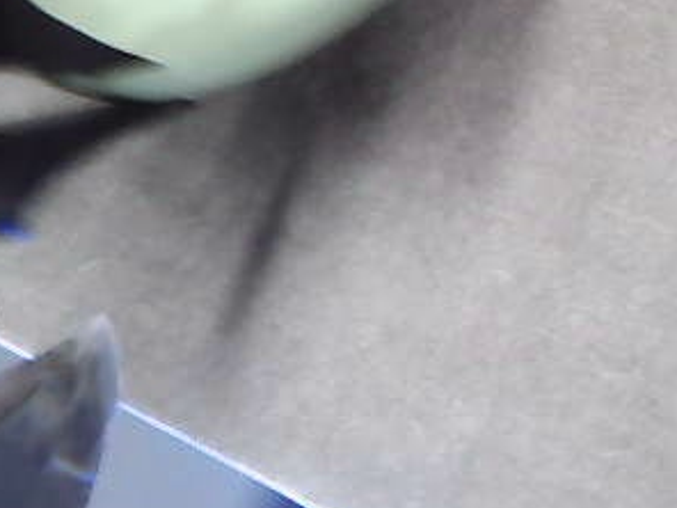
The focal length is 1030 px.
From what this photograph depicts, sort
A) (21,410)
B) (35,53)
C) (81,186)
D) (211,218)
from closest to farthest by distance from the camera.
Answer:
(21,410) → (35,53) → (211,218) → (81,186)

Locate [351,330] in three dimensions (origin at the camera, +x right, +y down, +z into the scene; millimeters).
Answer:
(5, 28, 386)

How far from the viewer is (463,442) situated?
1.174 ft

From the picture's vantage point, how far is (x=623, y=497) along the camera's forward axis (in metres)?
0.33

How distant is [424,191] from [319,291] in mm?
55

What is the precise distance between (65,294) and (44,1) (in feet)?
0.39

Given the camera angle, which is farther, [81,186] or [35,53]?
[81,186]

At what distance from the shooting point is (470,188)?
378 mm

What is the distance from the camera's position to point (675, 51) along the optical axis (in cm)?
35.6

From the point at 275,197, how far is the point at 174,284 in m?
0.05

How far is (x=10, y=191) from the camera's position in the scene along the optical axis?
12.19 inches

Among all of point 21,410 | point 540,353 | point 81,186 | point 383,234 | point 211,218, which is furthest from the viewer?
point 81,186

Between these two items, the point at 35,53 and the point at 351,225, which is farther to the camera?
the point at 351,225

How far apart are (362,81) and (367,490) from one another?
156 mm

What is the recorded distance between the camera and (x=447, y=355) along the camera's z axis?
368mm

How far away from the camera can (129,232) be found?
17.34 inches

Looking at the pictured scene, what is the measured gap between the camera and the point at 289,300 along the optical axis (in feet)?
1.31

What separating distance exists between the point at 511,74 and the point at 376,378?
12.3 centimetres

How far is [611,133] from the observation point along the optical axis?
1.178 feet

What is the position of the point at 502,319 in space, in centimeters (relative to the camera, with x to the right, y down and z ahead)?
(5.7, 2.3, 36.1)

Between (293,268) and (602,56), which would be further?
(293,268)

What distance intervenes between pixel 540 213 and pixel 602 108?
0.04 metres

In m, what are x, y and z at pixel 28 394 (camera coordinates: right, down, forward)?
(-0.031, 0.014, 0.113)
